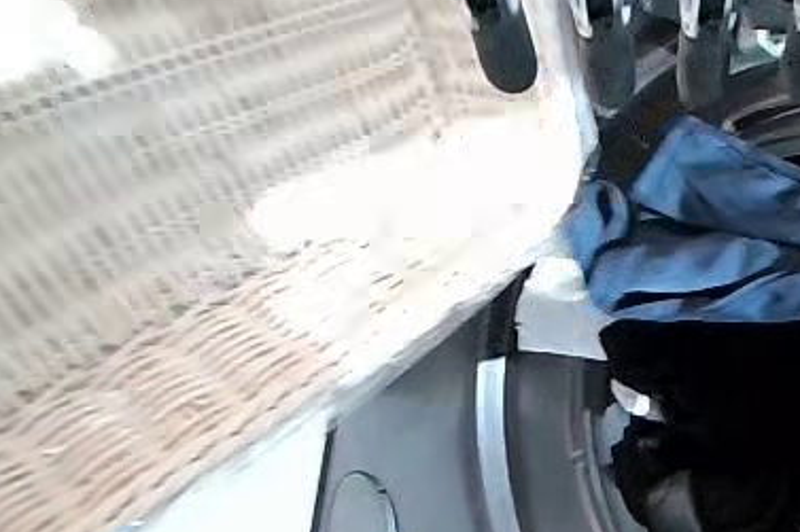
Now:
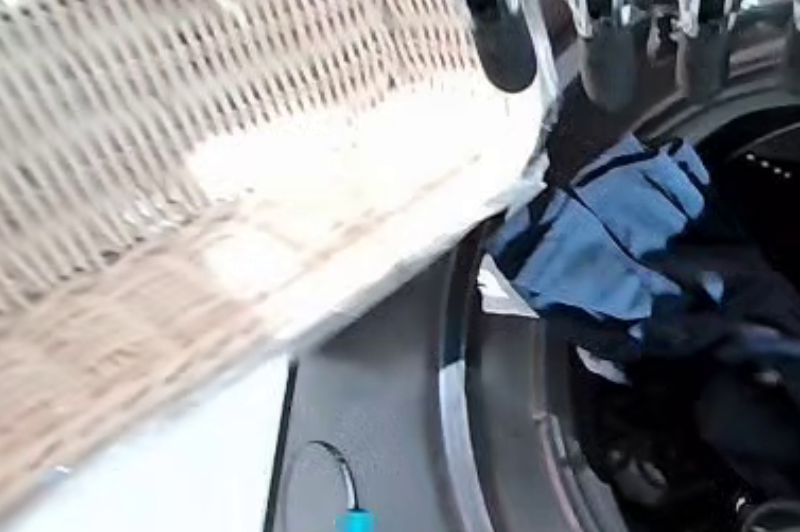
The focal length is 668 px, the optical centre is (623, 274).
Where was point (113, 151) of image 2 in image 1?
[181, 212]
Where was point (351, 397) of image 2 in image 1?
[392, 429]
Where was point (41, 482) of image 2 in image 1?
out of view
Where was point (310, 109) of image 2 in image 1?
[364, 164]
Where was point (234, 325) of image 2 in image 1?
[295, 377]
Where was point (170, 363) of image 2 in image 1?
[236, 416]
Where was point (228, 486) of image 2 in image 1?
[272, 515]
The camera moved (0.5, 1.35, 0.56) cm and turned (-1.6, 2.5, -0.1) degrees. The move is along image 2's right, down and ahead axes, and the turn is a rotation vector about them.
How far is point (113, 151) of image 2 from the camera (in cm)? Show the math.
Same point in image 1: (181, 212)
Lens distortion: small
Corrected for the turn = (181, 212) rotated by (1.6, -2.5, 0.1) degrees = (136, 190)
Shift in y = 190 - 151 = 39 px
Pixels from centre = 190 - 274 = -84 px
Depth = (focal length * move down - pixels from centre * move ahead) / shift = (668 * 1.35 - (-84) * 0.56) / 39 = (901.8 - (-47.04)) / 39 = 948.84 / 39 = 24.3 cm
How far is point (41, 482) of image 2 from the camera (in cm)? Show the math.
Same point in image 1: out of view, so can't triangulate
Depth by eye ~ 20.1 cm
